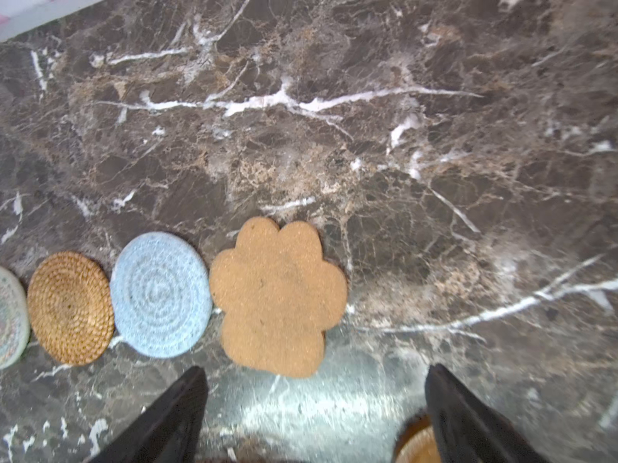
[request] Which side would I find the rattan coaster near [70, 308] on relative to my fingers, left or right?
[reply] left
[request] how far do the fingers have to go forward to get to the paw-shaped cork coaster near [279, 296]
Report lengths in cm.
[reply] 10.6 cm
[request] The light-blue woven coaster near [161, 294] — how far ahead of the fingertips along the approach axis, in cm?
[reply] 12.6 cm
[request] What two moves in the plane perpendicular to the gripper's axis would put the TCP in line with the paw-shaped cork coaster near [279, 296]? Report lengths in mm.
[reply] left 26 mm / down 53 mm
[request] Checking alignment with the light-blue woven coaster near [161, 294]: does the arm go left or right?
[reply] left
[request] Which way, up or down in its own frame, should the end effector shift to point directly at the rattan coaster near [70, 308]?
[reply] down
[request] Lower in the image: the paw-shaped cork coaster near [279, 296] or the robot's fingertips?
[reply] the robot's fingertips
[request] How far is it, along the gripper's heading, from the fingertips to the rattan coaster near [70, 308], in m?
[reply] 0.140 m
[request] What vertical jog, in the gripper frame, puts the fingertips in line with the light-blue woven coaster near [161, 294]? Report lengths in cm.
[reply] down 6.6 cm
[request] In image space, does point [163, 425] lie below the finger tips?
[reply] yes
